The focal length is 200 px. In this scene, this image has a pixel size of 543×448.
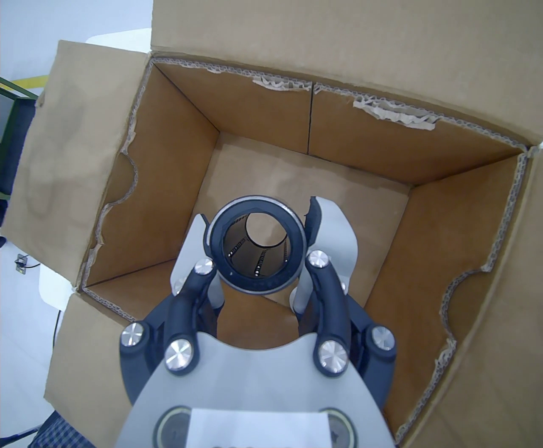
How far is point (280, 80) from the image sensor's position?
0.140 meters

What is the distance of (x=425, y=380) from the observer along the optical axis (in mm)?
124

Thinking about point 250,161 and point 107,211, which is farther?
point 250,161

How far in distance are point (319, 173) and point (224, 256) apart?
0.218 m

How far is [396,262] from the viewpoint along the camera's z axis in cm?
22.8

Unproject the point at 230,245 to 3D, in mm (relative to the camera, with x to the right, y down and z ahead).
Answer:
(-18, 16, 109)

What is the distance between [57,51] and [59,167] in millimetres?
123

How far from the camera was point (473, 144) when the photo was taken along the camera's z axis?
127 millimetres

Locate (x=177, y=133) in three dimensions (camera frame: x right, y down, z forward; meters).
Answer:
(-0.095, -0.091, 0.224)

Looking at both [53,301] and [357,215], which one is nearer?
[357,215]

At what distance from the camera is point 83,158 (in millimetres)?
175

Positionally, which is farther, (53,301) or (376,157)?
(53,301)

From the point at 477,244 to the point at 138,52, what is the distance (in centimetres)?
30.5

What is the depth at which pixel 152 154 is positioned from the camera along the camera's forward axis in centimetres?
20.3

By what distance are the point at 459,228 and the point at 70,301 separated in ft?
1.120

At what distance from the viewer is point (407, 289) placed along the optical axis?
0.611 ft

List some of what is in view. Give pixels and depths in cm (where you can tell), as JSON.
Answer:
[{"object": "metal cylinder", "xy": [258, 285], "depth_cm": 9.5}, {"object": "bare box floor", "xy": [340, 204]}]

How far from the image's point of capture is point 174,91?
198mm
